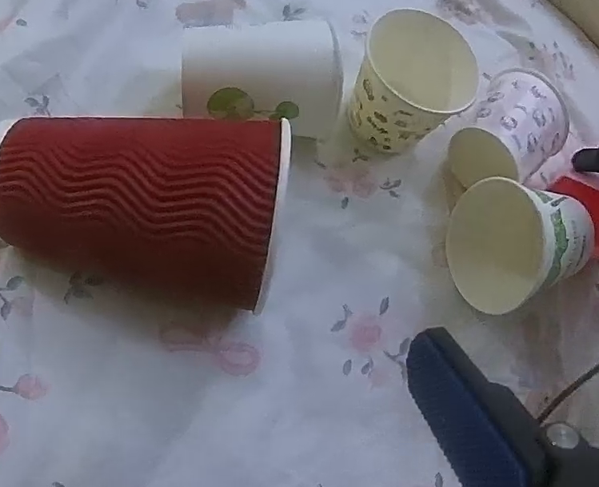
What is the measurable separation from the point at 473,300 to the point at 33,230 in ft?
0.754

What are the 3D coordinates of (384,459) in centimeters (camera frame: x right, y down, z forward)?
(4.6, 10.8, 22.9)

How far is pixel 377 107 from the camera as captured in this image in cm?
26.5

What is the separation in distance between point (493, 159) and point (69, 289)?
24.2cm

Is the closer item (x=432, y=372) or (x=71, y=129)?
(x=432, y=372)

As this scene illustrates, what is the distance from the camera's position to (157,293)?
224mm

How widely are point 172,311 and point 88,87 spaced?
0.140 metres

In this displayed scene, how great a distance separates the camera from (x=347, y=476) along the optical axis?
220 millimetres

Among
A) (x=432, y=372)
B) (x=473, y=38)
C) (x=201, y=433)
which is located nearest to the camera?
(x=432, y=372)

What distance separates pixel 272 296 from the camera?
9.67 inches

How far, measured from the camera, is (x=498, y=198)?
0.251 meters

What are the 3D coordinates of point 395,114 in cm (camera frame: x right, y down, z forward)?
(5.3, -6.7, 25.6)

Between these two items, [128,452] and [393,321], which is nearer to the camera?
[128,452]

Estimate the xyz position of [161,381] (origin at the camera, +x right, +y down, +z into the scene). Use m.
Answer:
(-0.060, 0.063, 0.209)

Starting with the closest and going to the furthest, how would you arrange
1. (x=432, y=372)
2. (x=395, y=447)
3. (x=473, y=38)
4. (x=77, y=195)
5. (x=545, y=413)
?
(x=432, y=372) → (x=77, y=195) → (x=395, y=447) → (x=545, y=413) → (x=473, y=38)

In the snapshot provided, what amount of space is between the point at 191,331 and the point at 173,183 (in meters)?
0.081

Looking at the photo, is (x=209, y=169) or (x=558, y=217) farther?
(x=558, y=217)

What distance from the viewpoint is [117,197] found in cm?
17.2

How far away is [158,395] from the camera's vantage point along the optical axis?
0.675ft

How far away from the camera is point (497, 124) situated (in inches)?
10.65

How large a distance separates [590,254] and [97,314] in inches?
11.23

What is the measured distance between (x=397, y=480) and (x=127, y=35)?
11.89 inches

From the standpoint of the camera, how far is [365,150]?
0.988 ft
